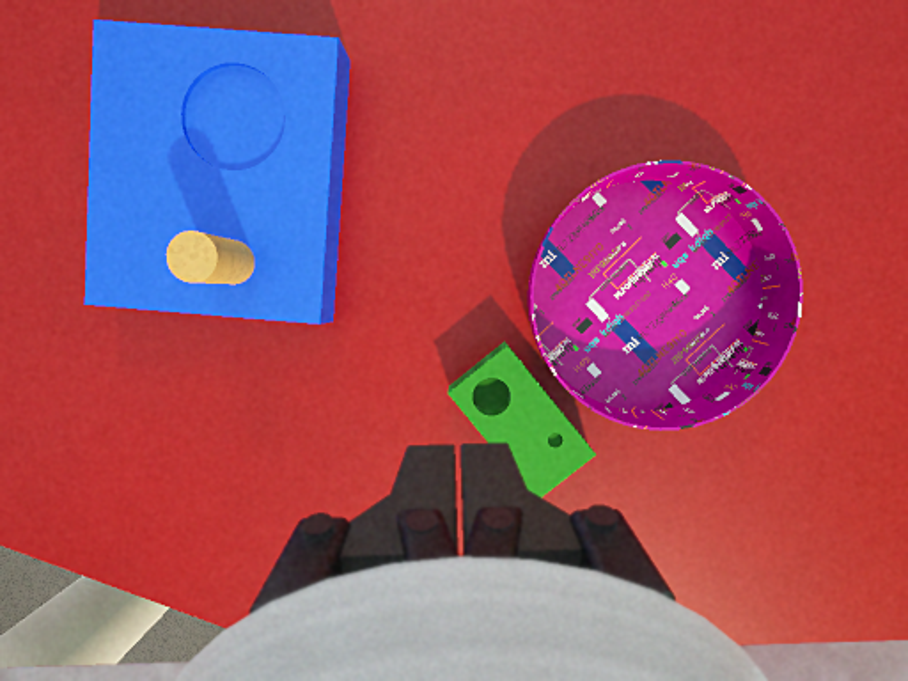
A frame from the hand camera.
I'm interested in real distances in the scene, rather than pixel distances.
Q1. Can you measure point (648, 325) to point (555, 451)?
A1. 0.081 meters.

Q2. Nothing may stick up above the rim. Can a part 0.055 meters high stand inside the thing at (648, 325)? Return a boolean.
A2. False

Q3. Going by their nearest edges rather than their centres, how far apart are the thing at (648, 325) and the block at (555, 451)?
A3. 0.008 meters.

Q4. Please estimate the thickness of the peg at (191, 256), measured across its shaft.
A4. 0.021 meters.

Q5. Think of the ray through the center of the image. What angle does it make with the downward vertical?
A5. 5°.

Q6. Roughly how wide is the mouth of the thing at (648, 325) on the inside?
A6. 0.121 meters.

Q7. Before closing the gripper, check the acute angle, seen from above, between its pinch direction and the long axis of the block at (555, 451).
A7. 53°.

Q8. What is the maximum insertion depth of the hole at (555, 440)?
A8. 0.004 meters.

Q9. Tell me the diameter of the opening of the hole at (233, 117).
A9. 0.049 meters.

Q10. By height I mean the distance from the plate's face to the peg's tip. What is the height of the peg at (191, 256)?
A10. 0.043 meters.

